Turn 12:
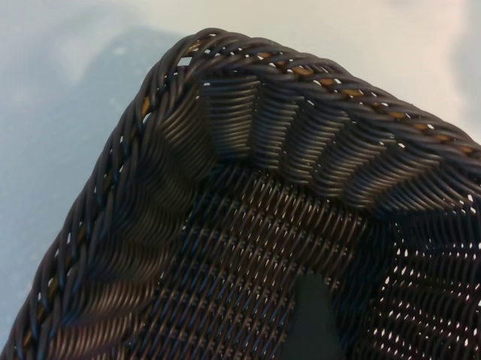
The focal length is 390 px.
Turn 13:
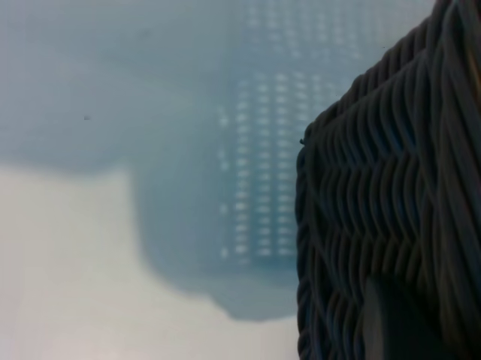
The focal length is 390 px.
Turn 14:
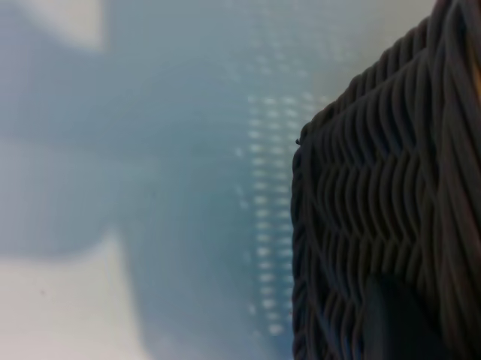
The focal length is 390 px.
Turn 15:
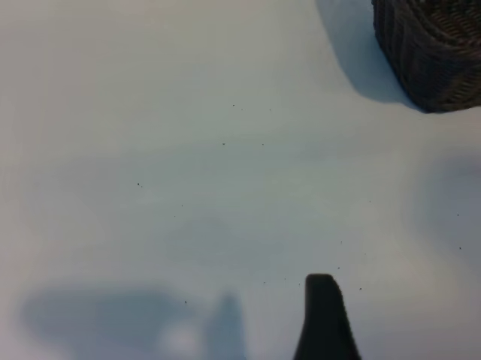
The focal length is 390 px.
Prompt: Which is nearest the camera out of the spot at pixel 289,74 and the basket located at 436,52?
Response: the basket located at 436,52

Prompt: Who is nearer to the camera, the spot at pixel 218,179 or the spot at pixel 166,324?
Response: the spot at pixel 166,324

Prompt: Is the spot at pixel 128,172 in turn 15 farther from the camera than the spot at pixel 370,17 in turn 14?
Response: yes

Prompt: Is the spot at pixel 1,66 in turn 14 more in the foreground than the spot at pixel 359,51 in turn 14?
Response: yes

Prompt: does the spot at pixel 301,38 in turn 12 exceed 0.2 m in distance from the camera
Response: yes

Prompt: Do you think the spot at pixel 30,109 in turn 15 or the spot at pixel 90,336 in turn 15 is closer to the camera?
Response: the spot at pixel 90,336 in turn 15

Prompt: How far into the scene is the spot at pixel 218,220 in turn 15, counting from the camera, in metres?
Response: 0.337 m

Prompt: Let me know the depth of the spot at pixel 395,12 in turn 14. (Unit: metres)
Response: 0.283 m

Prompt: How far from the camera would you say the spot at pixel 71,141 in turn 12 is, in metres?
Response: 0.284 m

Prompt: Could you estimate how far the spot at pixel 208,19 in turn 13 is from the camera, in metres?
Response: 0.194 m

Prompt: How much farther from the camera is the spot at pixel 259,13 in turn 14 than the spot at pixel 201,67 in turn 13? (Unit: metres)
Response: 0.050 m

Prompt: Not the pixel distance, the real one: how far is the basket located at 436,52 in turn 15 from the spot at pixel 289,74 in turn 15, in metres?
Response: 0.144 m

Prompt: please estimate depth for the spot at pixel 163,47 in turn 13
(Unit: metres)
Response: 0.188 m

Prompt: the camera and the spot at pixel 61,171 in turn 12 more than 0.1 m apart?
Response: yes

